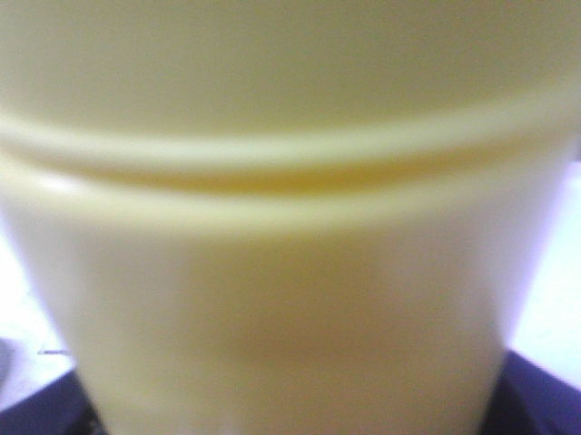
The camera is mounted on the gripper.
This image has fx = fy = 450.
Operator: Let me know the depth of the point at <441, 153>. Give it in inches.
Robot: Approximately 8.5 inches.
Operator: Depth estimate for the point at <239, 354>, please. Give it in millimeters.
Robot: The point at <239, 354> sits about 131 millimeters away.
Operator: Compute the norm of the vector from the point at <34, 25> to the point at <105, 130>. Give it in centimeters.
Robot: It comes to 5.6 centimeters.
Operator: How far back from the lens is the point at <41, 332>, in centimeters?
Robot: It's 20.1 centimeters away.
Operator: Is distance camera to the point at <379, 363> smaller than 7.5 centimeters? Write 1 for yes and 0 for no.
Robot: 0
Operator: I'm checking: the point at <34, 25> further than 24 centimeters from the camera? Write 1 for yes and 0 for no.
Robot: 0
